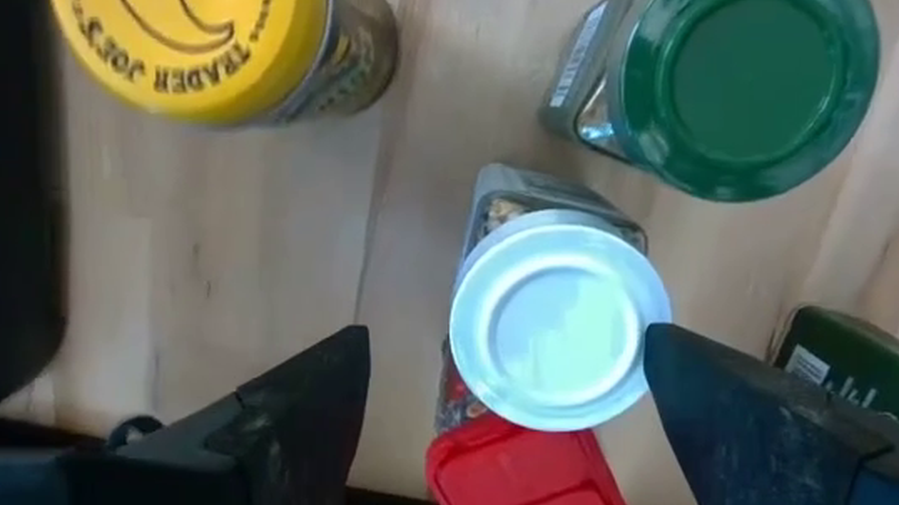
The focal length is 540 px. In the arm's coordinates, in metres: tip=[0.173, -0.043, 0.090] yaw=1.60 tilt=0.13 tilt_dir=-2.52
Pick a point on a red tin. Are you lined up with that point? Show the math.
Red tin: pixel (533, 485)
Where the gripper would land: (502, 351)
Offset right in the picture ~ 0.009 m
Offset up in the picture ~ -0.040 m
Picture right, in the arm's axes = (cos(yaw), sin(yaw)) = (cos(1.60), sin(1.60)) = (-0.029, 1.000)
Picture up, in the arm's axes = (-sin(yaw), cos(yaw)) = (-1.000, -0.029)
Move = offset right * picture right + offset up * picture up = 0.009 * (-0.029, 1.000) + (-0.040) * (-1.000, -0.029) = (0.040, 0.010) m
New position = tip + move = (0.173, -0.043) + (0.040, 0.010) = (0.213, -0.033) m
Length of the move = sqrt(0.040**2 + 0.010**2) = 0.041 m
Lined up (within 0.02 m)? 0.041 >= 0.02, so no
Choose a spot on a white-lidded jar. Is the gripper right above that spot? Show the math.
White-lidded jar: pixel (558, 321)
Where the gripper would land: (502, 351)
Offset right in the picture ~ 0.010 m
Offset up in the picture ~ 0.009 m
Picture right, in the arm's axes = (cos(yaw), sin(yaw)) = (cos(1.60), sin(1.60)) = (-0.029, 1.000)
Picture up, in the arm's axes = (-sin(yaw), cos(yaw)) = (-1.000, -0.029)
Move = offset right * picture right + offset up * picture up = 0.010 * (-0.029, 1.000) + 0.009 * (-1.000, -0.029) = (-0.009, 0.010) m
New position = tip + move = (0.173, -0.043) + (-0.009, 0.010) = (0.164, -0.033) m
Length of the move = sqrt((-0.009)**2 + 0.010**2) = 0.013 m
Lined up (within 0.02 m)? 0.013 < 0.02, so yes
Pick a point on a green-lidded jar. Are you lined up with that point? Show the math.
Green-lidded jar: pixel (746, 66)
Where the gripper would land: (502, 351)
Offset right in the picture ~ 0.038 m
Offset up in the picture ~ 0.053 m
Picture right, in the arm's axes = (cos(yaw), sin(yaw)) = (cos(1.60), sin(1.60)) = (-0.029, 1.000)
Picture up, in the arm's axes = (-sin(yaw), cos(yaw)) = (-1.000, -0.029)
Move = offset right * picture right + offset up * picture up = 0.038 * (-0.029, 1.000) + 0.053 * (-1.000, -0.029) = (-0.054, 0.036) m
New position = tip + move = (0.173, -0.043) + (-0.054, 0.036) = (0.119, -0.007) m
Length of the move = sqrt((-0.054)**2 + 0.036**2) = 0.065 m
Lined up (within 0.02 m)? 0.065 >= 0.02, so no
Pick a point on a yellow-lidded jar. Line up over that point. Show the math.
Yellow-lidded jar: pixel (189, 25)
Where the gripper would land: (502, 351)
Offset right in the picture ~ -0.051 m
Offset up in the picture ~ 0.060 m
Picture right, in the arm's axes = (cos(yaw), sin(yaw)) = (cos(1.60), sin(1.60)) = (-0.029, 1.000)
Picture up, in the arm's axes = (-sin(yaw), cos(yaw)) = (-1.000, -0.029)
Move = offset right * picture right + offset up * picture up = -0.051 * (-0.029, 1.000) + 0.060 * (-1.000, -0.029) = (-0.059, -0.053) m
New position = tip + move = (0.173, -0.043) + (-0.059, -0.053) = (0.114, -0.096) m
Length of the move = sqrt((-0.059)**2 + (-0.053)**2) = 0.079 m
Already lined up (within 0.02 m)? 0.079 >= 0.02, so no
